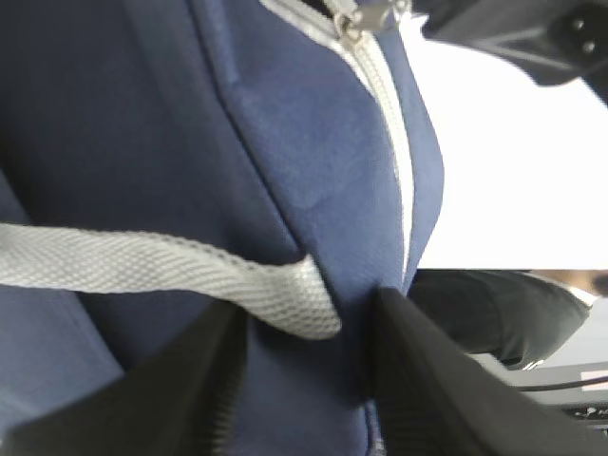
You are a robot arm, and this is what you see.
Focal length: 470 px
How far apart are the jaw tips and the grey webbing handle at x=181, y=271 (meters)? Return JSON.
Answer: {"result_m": 0.041}
